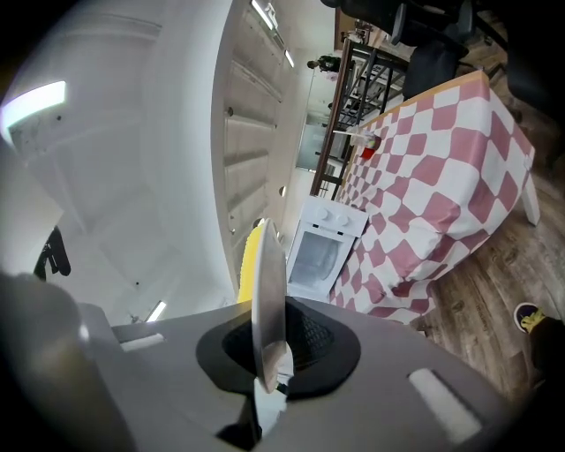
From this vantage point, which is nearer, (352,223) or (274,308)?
(274,308)

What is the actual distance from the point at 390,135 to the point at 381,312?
0.603m

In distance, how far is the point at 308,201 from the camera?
0.465 metres

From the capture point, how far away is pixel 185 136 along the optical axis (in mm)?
1158

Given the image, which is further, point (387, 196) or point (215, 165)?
point (215, 165)

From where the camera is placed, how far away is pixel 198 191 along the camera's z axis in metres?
1.576

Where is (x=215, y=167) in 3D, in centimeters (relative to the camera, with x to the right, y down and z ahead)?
(-78.7, -73.0, 138.9)

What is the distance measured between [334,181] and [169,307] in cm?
407.1

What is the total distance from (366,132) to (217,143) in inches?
57.78

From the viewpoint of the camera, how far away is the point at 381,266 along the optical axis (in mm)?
303

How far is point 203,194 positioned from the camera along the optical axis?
1.590m

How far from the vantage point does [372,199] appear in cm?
45.7

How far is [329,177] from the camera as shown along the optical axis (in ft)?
3.766

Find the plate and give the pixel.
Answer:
(267, 291)

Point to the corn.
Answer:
(250,265)

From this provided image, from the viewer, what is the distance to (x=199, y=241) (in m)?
2.215

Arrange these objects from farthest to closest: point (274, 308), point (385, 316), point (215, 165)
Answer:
point (215, 165) > point (385, 316) > point (274, 308)

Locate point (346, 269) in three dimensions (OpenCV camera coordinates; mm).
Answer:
(276, 176, 533)

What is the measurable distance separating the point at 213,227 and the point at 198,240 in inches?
24.42
